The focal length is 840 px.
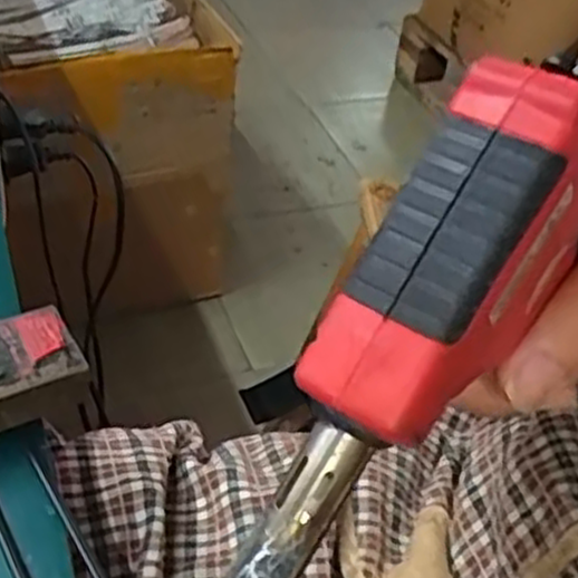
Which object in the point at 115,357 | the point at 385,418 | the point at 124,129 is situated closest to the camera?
the point at 385,418

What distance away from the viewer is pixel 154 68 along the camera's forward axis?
1.143 metres

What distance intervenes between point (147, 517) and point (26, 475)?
5.8 centimetres

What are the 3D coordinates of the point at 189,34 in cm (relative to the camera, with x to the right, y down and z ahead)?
(-14.6, -36.7, 124.9)

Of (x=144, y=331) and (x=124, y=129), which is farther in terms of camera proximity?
(x=144, y=331)

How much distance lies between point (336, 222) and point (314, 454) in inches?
61.54

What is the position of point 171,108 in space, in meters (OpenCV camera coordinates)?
(-0.164, -0.248, 1.181)

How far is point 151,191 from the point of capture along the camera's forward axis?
125.9cm

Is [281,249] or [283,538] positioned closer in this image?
[283,538]

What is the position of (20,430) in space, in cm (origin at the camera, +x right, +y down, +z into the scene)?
(-9.0, 4.7, 27.1)

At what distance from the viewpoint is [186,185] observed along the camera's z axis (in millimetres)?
1306

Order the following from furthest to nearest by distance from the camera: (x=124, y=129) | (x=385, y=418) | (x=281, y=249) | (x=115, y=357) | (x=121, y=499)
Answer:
(x=281, y=249) → (x=115, y=357) → (x=124, y=129) → (x=121, y=499) → (x=385, y=418)

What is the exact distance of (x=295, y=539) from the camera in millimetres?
175

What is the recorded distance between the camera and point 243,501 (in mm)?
320

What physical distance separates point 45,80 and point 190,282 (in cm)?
44.5

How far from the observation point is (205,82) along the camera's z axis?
1.170 metres

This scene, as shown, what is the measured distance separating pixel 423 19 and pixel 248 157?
2.096 ft

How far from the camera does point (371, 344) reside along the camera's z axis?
0.171 metres

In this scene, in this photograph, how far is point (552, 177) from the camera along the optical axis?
6.86 inches

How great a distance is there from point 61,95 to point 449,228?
99.8cm

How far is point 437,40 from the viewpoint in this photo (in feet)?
6.483

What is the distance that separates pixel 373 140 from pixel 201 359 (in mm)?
872

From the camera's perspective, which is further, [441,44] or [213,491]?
[441,44]
